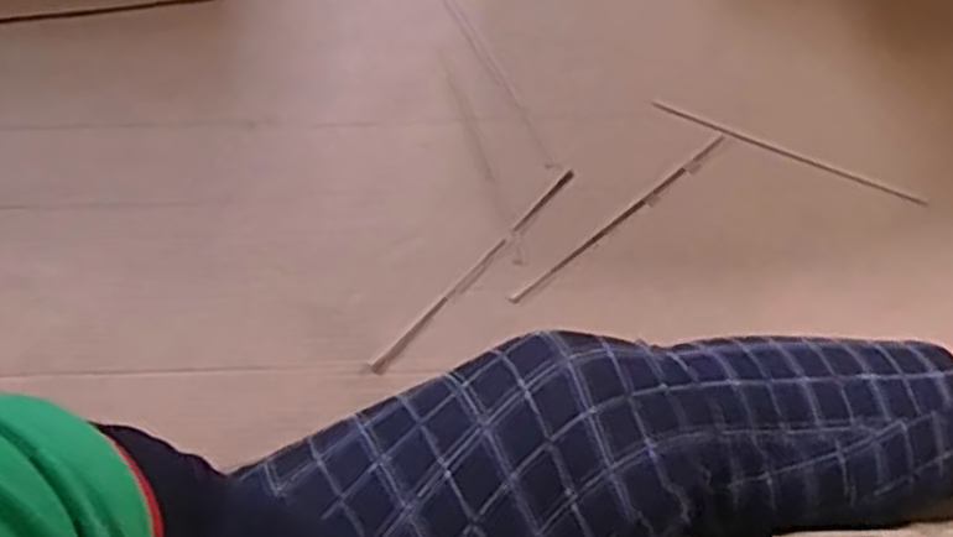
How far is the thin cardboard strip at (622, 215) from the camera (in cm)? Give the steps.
Edge pixels: (515, 303), (725, 138)
Real span: about 22.0 cm
Span in the image = sqrt((725 - 515)^2 + (303 - 138)^2) = 267 px
Focal length: about 930 px
Distance = focal length * real span / span in the image = 930 * 22.0 / 267 = 76.6 cm
